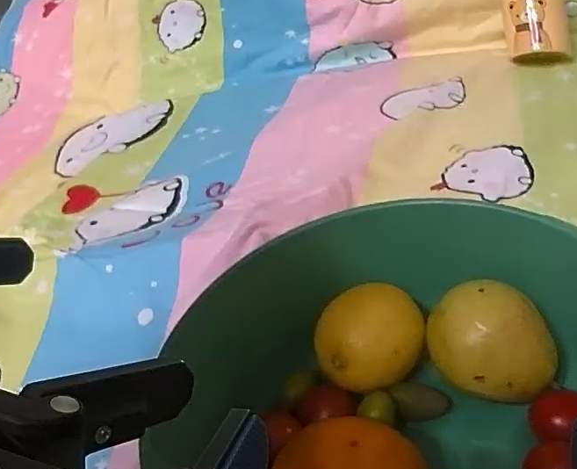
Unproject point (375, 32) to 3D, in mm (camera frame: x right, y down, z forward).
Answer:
(93, -240, 606)

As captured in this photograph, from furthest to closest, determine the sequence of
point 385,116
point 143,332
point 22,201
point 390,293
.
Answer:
1. point 22,201
2. point 385,116
3. point 143,332
4. point 390,293

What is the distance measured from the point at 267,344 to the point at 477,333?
106 mm

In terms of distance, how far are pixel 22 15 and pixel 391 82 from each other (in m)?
0.634

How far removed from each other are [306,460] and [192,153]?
0.392m

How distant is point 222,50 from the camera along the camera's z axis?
68.3 cm

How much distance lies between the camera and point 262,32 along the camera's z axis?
2.158 ft

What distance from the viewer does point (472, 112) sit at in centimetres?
45.0

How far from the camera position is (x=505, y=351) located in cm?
22.1

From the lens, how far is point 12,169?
2.171 feet

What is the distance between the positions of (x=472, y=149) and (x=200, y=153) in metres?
0.262

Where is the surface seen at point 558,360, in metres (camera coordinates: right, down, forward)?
(0.129, 0.061, 0.234)

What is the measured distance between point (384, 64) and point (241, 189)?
0.242 meters

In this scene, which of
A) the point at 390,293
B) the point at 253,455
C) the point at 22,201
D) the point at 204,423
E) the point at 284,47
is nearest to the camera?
the point at 253,455

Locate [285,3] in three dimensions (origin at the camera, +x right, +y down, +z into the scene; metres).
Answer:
(-0.015, -0.284, 0.629)

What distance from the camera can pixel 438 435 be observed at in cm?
23.8

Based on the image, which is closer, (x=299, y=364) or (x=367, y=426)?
(x=367, y=426)

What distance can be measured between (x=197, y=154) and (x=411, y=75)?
9.23 inches

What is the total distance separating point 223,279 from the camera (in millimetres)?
254

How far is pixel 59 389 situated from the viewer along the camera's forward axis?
11.7 cm

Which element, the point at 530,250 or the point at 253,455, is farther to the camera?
the point at 530,250

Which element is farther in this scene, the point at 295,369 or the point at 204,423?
the point at 295,369

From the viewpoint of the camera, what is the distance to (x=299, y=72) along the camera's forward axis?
64.7 centimetres
